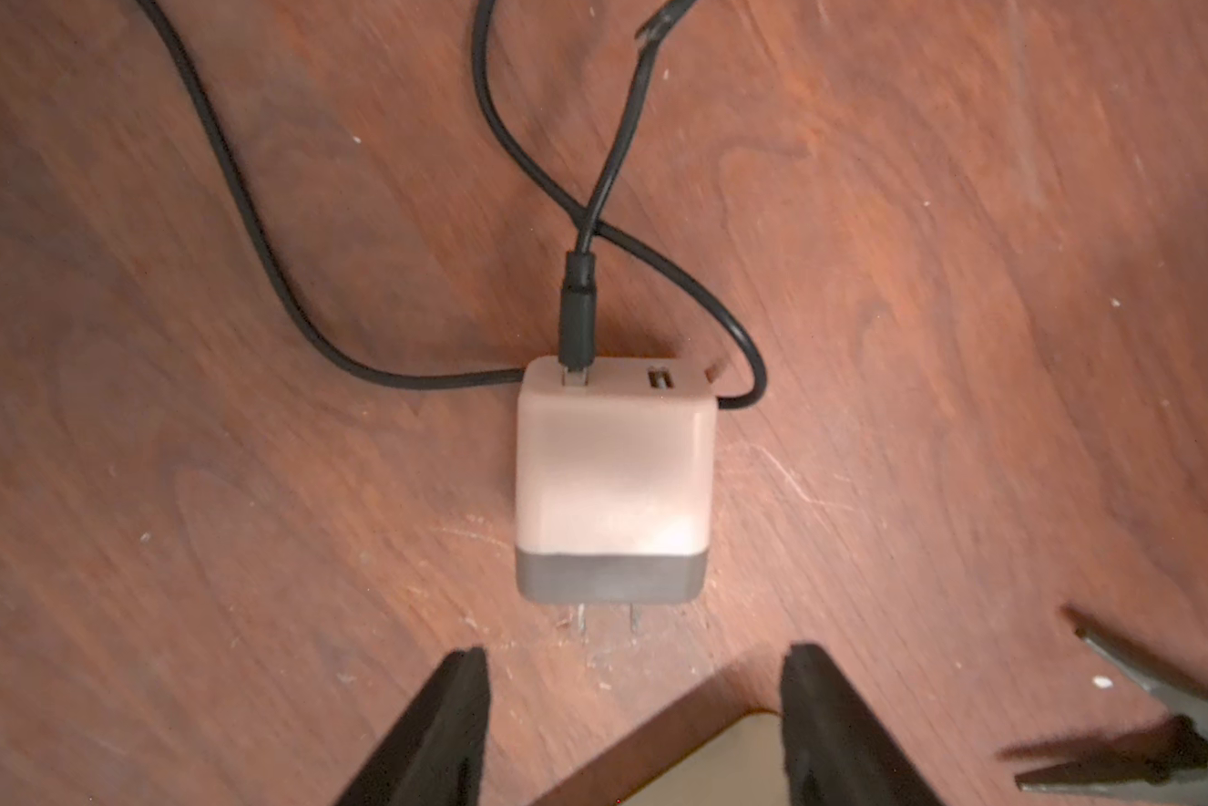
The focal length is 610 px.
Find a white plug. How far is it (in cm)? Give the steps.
Position in the image: (613, 465)
Opposite edges: (515, 478), (711, 484)
Size in pixels = √((711 − 515)² + (484 − 478)²) = 196 px
Real size ≈ 4.1 cm
Distance from the camera = focal length × real size ÷ size in pixels = 610 × 4.1 ÷ 196 = 12.8 cm
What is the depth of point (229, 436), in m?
0.150
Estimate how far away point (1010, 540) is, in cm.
16.8
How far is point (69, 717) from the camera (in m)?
0.160
